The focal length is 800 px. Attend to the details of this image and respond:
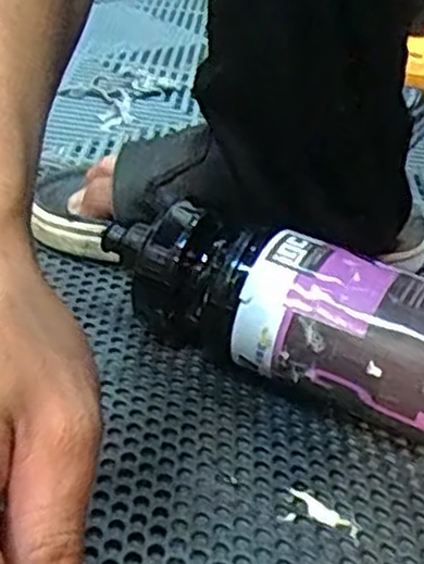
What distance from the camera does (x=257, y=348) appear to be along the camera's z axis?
16.46 inches

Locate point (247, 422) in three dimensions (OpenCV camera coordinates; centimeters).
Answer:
(1.8, 7.5, 42.4)

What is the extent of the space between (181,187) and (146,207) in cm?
2.5

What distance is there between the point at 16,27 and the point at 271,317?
19.6 cm

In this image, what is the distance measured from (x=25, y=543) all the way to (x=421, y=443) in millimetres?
267

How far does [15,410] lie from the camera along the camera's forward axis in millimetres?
208

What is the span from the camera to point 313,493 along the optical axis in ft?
1.256

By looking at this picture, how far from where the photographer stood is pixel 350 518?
1.220ft

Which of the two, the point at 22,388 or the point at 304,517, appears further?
the point at 304,517

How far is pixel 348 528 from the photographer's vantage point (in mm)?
366

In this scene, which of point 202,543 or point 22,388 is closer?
point 22,388

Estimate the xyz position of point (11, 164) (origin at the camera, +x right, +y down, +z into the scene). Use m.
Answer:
(-0.064, -0.037, 0.256)

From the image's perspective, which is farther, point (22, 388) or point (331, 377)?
point (331, 377)

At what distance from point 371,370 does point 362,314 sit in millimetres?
27

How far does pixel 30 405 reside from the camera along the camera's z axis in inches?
8.31

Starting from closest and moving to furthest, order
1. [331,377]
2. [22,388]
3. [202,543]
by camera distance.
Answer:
[22,388], [202,543], [331,377]

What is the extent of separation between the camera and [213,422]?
420 millimetres

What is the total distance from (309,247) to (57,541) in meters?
0.247

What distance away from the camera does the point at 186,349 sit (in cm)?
46.1

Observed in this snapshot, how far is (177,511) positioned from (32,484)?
0.164 meters

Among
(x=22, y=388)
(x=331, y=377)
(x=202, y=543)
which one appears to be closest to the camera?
(x=22, y=388)

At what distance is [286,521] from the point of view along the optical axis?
14.41 inches

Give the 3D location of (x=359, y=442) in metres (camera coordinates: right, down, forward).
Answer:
(0.076, 0.084, 0.419)
